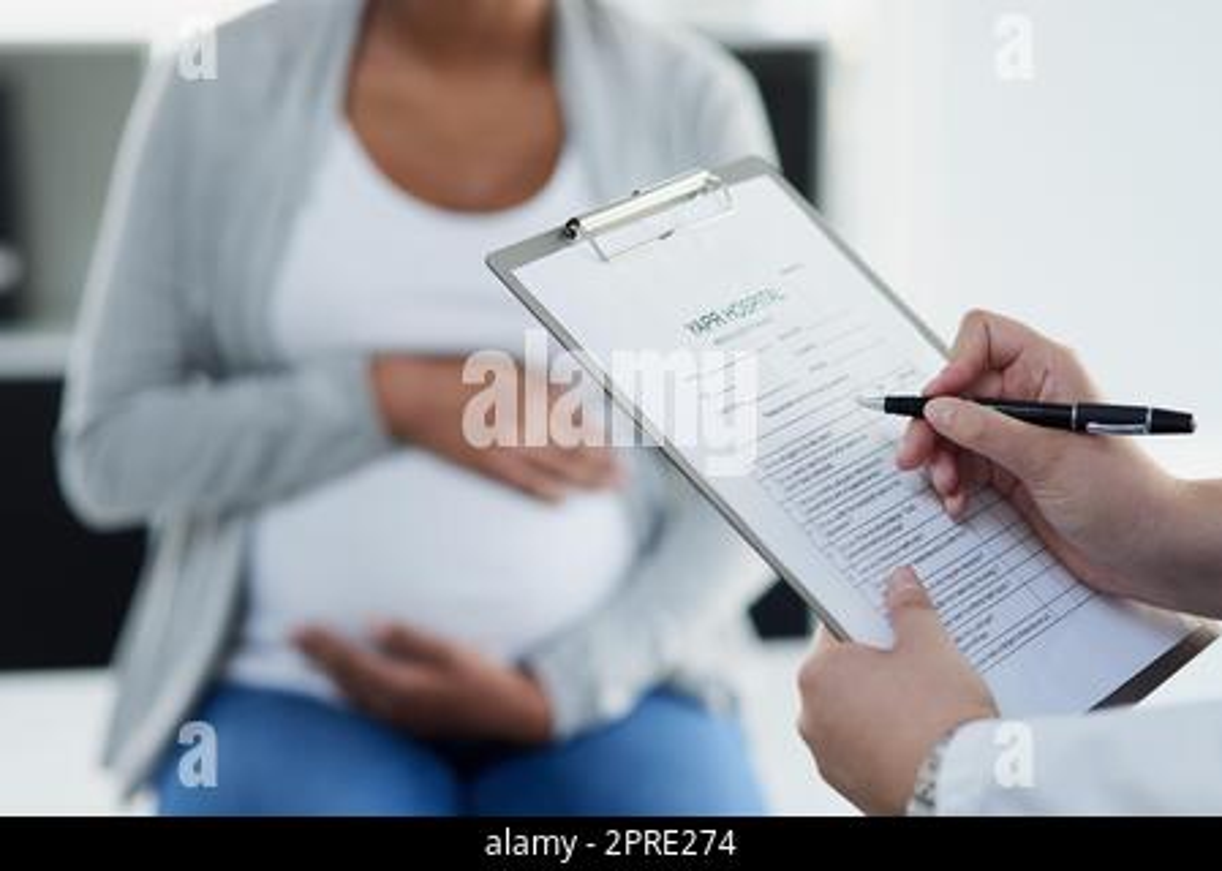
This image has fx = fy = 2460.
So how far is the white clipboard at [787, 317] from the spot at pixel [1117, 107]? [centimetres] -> ~50.0 cm
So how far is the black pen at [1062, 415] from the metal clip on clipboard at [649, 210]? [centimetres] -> ~20.0 cm
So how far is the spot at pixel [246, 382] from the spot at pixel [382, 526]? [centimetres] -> ~12.8 cm
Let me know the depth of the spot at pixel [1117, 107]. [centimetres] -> ~147.8 cm
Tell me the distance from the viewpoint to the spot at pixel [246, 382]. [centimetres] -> ~145.1 cm
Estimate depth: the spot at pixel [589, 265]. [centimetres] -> ~104.6 cm
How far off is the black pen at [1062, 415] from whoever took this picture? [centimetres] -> ~106.2 cm
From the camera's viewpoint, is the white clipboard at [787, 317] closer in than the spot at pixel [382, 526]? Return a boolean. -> True
